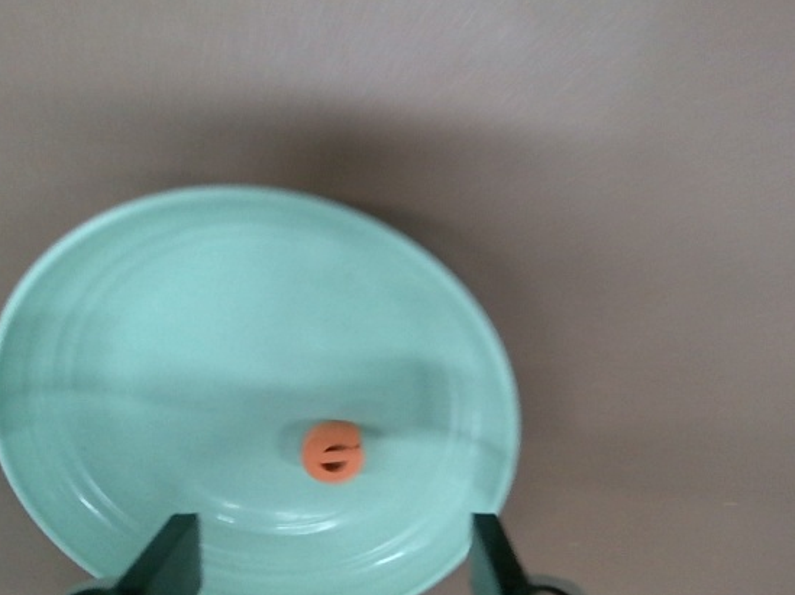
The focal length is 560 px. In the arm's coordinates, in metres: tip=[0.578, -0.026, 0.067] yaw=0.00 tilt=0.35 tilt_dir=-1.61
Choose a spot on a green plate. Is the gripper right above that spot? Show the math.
Green plate: at (120, 359)
Where the gripper would land: (345, 408)
Error right in the image ≈ -0.085 m
Error up in the image ≈ 0.024 m
Image right, in the arm's axes = (cos(yaw), sin(yaw)) = (cos(0.00), sin(0.00)) = (1.000, 0.000)
Image up, in the arm's axes = (-sin(yaw), cos(yaw)) = (0.000, 1.000)
Move = error right × image right + error up × image up = -0.085 × (1.000, 0.000) + 0.024 × (0.000, 1.000) = (-0.085, 0.024) m
Goal = tip + move = (0.578, -0.026) + (-0.085, 0.024) = (0.493, -0.002) m
Distance to move = √((-0.085)² + 0.024²) = 0.088 m
Lined up (within 0.02 m)? 0.088 ≥ 0.02, so no
